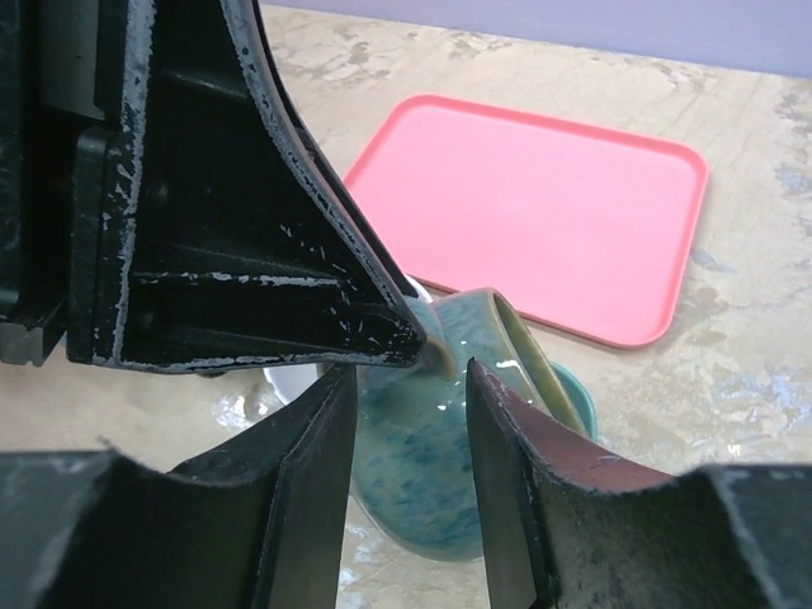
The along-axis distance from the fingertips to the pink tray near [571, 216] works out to 0.258 meters.
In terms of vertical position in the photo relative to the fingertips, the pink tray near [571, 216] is further up.
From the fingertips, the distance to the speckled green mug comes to 0.038 meters.
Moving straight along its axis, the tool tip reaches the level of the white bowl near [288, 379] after 0.077 meters.
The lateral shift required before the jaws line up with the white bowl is 0.075 meters left.
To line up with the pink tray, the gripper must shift right.
